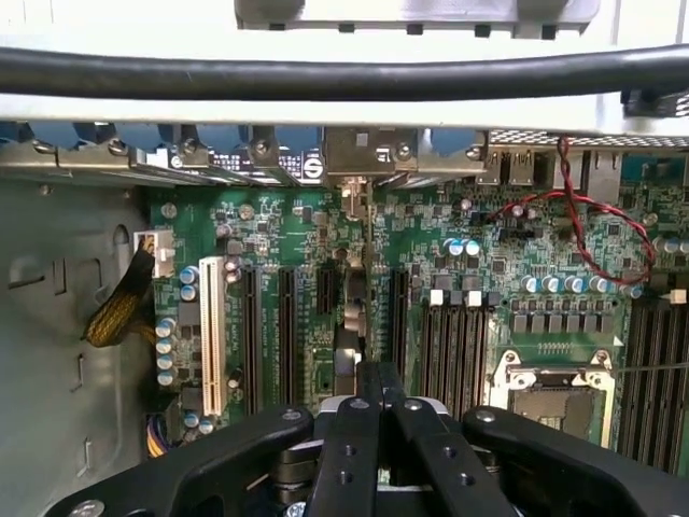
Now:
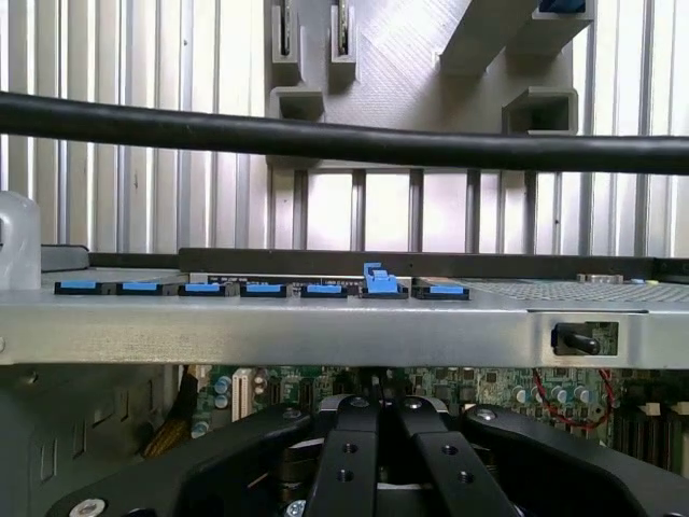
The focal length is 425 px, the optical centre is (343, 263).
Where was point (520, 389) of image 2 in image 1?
[530, 278]
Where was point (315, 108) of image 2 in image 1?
out of view
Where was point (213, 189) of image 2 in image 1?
hidden
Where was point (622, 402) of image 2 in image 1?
[642, 292]
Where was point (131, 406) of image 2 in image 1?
[71, 281]
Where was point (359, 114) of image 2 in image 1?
out of view
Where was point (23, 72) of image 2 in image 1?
out of view
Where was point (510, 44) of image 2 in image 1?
out of view
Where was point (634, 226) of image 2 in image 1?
hidden
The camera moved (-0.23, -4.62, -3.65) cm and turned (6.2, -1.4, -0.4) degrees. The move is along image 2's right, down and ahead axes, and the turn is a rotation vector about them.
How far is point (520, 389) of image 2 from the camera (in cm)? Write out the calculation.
In image 1: (530, 278)
Lens distortion: small
Without the rotation = (530, 278) rotated by (-6.2, 1.4, 0.4) degrees = (544, 326)
Disparity in y = 326 - 389 = -63 px
Pixels from centre = 326 - 263 = 63 px
Depth = (focal length * move down - pixels from centre * move ahead) / disparity = (425 * (-4.62) - 63 * (-3.65)) / (-63) = (-1963.5 - (-229.95)) / (-63) = -1733.55 / (-63) = 27.5 cm
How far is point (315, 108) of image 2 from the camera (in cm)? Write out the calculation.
In image 1: out of view, so can't triangulate
Estimated depth: about 25.8 cm
